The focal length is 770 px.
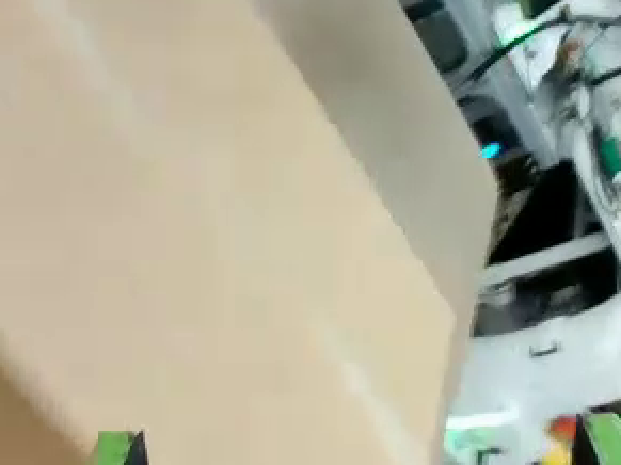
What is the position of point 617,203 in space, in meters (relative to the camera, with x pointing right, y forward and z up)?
(0.828, 1.978, 0.073)

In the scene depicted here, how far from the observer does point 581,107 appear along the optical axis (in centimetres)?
200.6

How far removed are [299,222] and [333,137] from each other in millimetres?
74

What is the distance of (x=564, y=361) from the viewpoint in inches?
33.28

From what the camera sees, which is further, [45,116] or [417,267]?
[417,267]

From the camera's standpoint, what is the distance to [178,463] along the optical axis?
0.264 metres

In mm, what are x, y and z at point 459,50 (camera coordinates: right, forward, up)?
(453, 2268, 549)

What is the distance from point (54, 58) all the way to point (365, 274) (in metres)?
0.202

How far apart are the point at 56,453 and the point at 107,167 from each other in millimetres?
104

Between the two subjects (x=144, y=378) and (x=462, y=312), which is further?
(x=462, y=312)

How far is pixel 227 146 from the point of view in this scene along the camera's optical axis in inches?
13.42

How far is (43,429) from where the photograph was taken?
0.240m

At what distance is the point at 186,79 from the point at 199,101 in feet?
0.036

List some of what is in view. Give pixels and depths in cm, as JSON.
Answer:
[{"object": "blurred box", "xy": [135, 216], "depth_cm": 28.2}]

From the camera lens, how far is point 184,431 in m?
0.271

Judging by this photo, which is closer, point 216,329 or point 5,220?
point 5,220

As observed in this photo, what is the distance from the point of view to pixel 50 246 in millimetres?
246

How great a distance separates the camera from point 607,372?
827 mm
